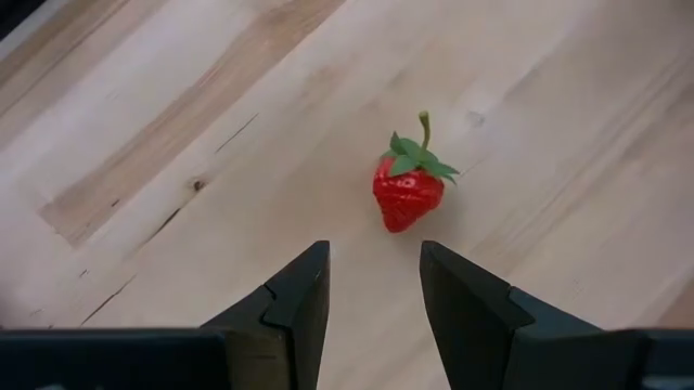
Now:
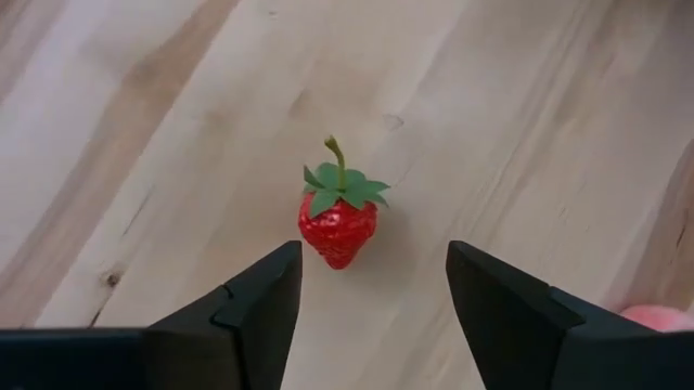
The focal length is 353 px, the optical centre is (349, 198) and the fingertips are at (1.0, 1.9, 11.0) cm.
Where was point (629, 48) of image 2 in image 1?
out of view
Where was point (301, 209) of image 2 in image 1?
[380, 168]
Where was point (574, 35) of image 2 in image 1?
[665, 84]
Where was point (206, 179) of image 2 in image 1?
[302, 122]
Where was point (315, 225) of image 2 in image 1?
[391, 184]
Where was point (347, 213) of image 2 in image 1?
[422, 181]
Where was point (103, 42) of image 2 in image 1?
out of view
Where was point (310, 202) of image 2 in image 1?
[391, 163]
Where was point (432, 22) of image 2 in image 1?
[536, 39]
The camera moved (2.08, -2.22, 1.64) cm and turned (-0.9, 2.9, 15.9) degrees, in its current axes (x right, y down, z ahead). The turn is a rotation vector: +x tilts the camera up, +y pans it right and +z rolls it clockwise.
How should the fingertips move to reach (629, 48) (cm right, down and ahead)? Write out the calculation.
Match in image 1: out of view, so can't triangulate
Depth ≈ 17.3 cm
Right of the camera ≈ 14.0 cm
Down from the camera ≈ -7.5 cm
Offset = (right, down, depth) - fingertips = (14.0, -7.5, 17.3) - (1.0, 1.9, 11.0) = (13.0, -9.4, 6.3) cm
Between the fingers? no
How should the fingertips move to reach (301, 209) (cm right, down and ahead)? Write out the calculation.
Match in image 1: (380, 168)
Lens distortion: small
With the camera's turn undone = (380, 168) rotated by (0.9, -2.9, -15.9) degrees = (352, 158)
Disparity in x = 352 - 301 = 51 px
Pixels from centre = 352 - 349 = 3 px
Depth = (focal length * move right - pixels from centre * move ahead) / disparity = (353 * 2.08 - 3 * 1.64) / 51 = (734.24 - 4.92) / 51 = 729.32 / 51 = 14.3 cm
Right of the camera = (x - centre x) * depth / focal length = (301 - 349) * 14.3 / 353 = -1.9 cm
Down from the camera = (y - centre y) * depth / focal length = (209 - 198) * 14.3 / 353 = 0.4 cm
Offset = (right, down, depth) - fingertips = (-1.9, 0.4, 14.3) - (1.0, 1.9, 11.0) = (-2.9, -1.5, 3.3) cm
Between the fingers? no
